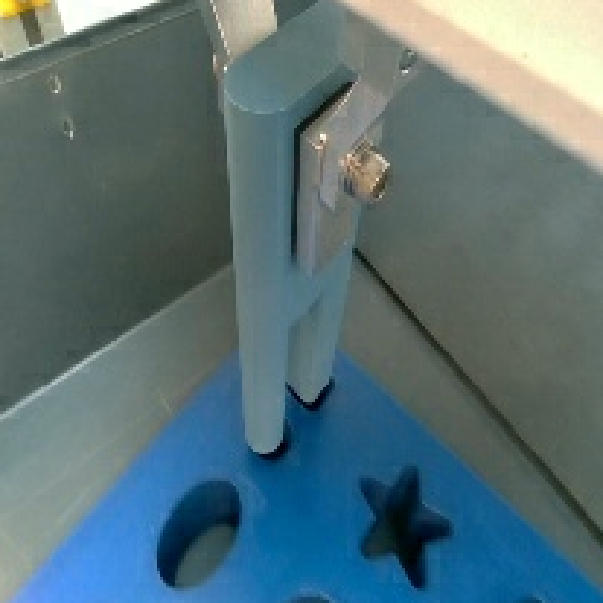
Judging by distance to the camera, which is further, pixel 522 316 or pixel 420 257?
pixel 420 257

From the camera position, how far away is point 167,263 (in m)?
0.33

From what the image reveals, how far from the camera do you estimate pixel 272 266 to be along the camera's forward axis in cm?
14.0

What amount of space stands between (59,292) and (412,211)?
0.26 meters

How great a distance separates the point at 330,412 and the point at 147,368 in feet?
0.46

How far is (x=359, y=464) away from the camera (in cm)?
23.6

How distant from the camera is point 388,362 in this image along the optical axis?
1.080 feet

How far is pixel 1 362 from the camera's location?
27.4 cm

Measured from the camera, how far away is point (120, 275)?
1.009ft

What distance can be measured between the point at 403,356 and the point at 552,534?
119 mm

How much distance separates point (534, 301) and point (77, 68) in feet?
0.98

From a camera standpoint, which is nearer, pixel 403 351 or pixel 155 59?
pixel 155 59

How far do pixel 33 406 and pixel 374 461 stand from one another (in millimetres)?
223

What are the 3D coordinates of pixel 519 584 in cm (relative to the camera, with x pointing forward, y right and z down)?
(21.3, 9.9, 9.7)

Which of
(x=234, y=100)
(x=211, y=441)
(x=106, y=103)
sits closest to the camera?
(x=234, y=100)

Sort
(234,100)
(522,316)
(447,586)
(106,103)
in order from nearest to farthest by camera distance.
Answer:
(234,100) < (447,586) < (106,103) < (522,316)

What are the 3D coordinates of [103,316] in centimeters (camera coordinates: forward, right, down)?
(30.9, -13.9, 0.8)

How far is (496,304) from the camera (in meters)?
0.31

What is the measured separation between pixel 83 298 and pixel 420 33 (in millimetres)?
279

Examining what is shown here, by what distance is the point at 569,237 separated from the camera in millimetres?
293

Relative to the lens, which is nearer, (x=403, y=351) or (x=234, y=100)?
(x=234, y=100)

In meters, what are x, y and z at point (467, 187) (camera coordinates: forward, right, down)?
(0.330, 0.117, -0.060)

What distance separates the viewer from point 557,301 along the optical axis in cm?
29.4
